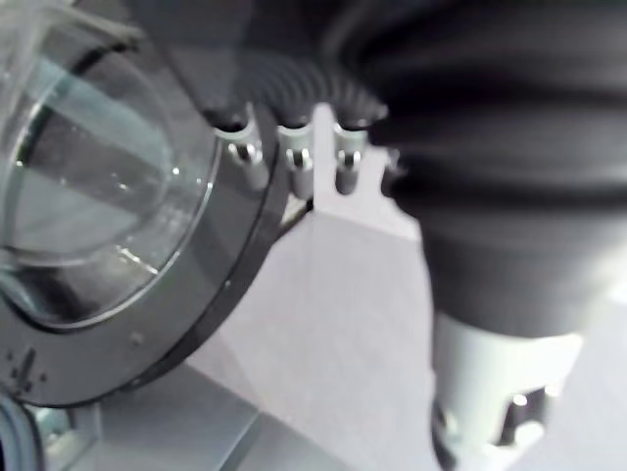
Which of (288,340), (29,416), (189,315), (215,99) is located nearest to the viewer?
(215,99)

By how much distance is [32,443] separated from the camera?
0.815 ft

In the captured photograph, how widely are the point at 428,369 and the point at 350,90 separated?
3.310 ft

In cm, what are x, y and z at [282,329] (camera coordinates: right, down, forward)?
(-13.2, 28.6, 99.5)

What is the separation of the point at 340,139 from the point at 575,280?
11.4cm

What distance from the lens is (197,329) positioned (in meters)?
0.222

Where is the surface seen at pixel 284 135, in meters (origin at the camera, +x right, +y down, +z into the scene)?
(-0.018, -0.052, 0.143)

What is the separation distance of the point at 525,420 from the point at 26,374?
36.0cm

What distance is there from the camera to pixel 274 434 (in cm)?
25.5

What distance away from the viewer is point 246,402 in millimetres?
275

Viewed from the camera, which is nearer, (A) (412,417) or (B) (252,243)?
(B) (252,243)

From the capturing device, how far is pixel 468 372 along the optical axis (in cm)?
6.2

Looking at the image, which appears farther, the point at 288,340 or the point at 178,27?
the point at 288,340

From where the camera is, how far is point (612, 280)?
0.160 ft

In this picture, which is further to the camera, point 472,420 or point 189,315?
point 189,315

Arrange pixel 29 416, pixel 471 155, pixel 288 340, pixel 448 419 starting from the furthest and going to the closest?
pixel 288 340 → pixel 29 416 → pixel 448 419 → pixel 471 155

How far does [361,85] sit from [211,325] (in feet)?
0.693

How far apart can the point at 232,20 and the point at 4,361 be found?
1.200 feet

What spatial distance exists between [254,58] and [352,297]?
1.089m

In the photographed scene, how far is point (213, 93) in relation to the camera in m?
0.092

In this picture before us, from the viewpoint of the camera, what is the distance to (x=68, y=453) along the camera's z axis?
0.793ft

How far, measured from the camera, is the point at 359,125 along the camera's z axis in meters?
0.127

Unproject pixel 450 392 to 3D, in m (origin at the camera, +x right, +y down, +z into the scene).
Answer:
(0.029, 0.034, 0.068)
